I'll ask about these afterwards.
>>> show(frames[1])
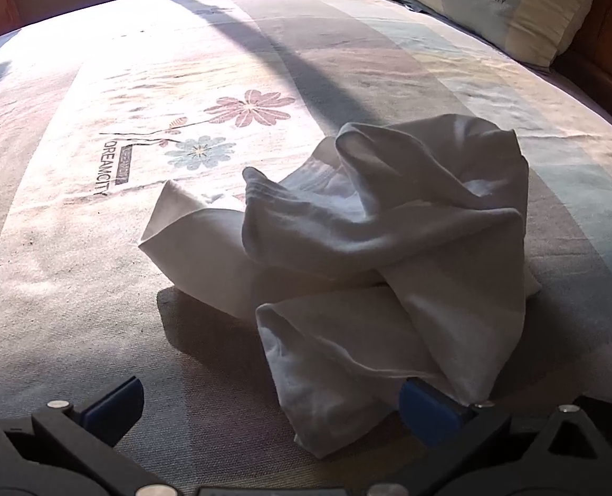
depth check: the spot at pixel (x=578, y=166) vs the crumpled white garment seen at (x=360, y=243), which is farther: The spot at pixel (x=578, y=166), it's more distant.
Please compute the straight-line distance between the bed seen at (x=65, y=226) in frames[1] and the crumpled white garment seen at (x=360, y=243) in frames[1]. Around 0.260m, point to point.
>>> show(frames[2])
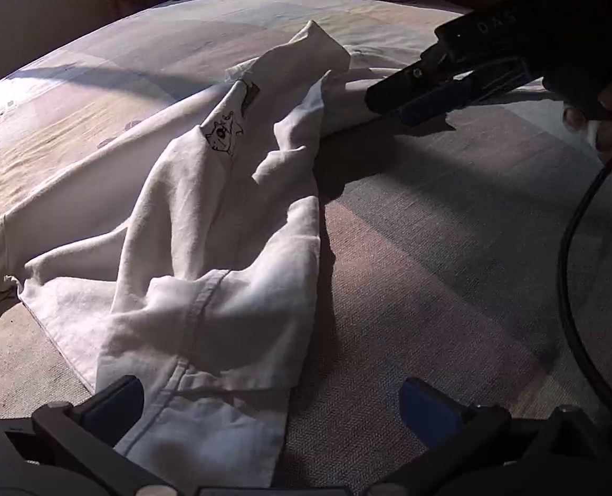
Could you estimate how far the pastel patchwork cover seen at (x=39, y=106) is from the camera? I'd say 0.534m.
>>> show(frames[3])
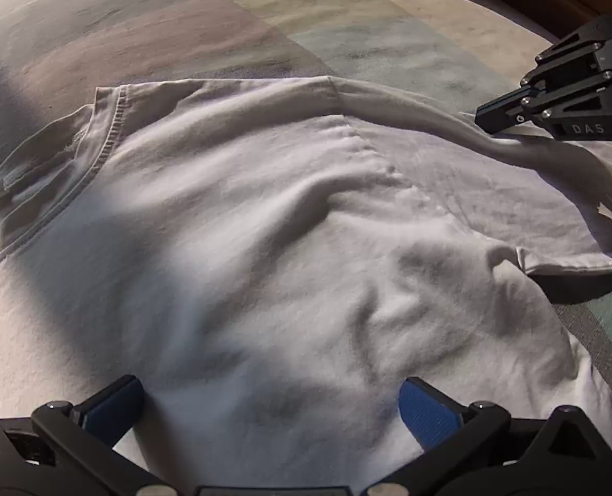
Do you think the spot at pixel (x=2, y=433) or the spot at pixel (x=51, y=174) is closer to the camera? The spot at pixel (x=2, y=433).
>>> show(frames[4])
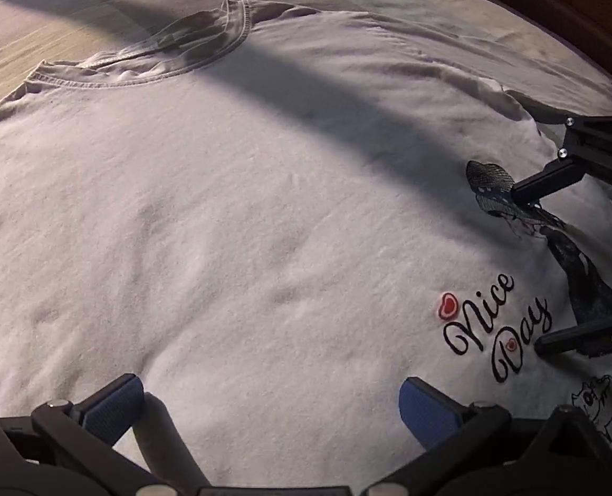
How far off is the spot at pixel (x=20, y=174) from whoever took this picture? 0.188m.
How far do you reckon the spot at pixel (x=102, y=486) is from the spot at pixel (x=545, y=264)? Roughly 0.238m in a straight line.
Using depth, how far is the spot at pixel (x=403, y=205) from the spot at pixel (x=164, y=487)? My estimate is 0.182m.
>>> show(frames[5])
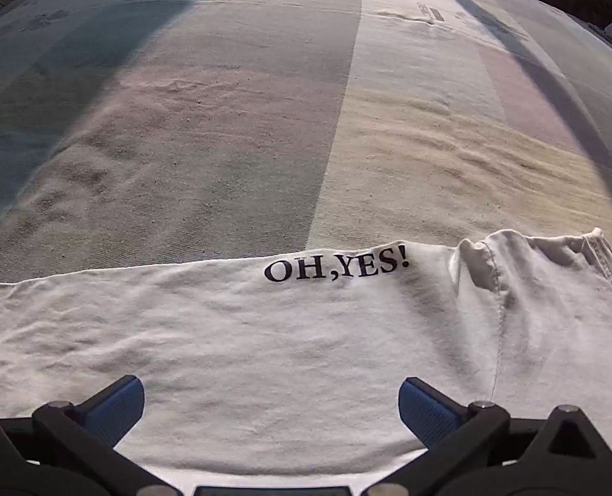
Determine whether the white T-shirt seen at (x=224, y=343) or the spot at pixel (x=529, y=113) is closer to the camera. The white T-shirt seen at (x=224, y=343) is nearer the lens.
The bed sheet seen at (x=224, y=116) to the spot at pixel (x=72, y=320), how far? Best guess: 0.207m.
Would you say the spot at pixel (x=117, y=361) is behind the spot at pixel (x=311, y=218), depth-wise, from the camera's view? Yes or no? no
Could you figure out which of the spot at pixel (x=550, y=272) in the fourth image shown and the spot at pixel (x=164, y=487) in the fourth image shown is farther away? That would be the spot at pixel (x=550, y=272) in the fourth image shown.
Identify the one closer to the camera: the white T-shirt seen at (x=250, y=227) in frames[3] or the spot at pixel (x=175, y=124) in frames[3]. The white T-shirt seen at (x=250, y=227) in frames[3], it seems.
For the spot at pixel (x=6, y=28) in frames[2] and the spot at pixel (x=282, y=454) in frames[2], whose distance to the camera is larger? Farther: the spot at pixel (x=6, y=28) in frames[2]
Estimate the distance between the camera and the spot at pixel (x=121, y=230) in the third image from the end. Close to 0.170m.
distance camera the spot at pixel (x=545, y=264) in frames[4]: About 0.206m from the camera.
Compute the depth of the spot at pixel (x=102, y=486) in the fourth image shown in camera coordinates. Estimated at 0.056m.
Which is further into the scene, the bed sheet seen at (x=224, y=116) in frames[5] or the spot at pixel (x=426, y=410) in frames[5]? The bed sheet seen at (x=224, y=116) in frames[5] is deeper.
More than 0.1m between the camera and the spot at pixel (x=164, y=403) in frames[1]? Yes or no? yes
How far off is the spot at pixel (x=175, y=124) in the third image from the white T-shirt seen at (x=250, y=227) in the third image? Estimated: 0.089m.
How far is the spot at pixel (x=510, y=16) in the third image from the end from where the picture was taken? Roughly 0.447m from the viewpoint.
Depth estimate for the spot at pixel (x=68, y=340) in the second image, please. 0.199m.
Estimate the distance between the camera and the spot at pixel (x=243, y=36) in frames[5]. Roughly 0.421m.
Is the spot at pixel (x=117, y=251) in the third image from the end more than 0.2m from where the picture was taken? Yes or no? no
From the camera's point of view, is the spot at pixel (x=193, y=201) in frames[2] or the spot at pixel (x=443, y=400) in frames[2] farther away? I think the spot at pixel (x=193, y=201) in frames[2].
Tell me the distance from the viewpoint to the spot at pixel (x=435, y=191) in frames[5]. The depth is 0.285m.
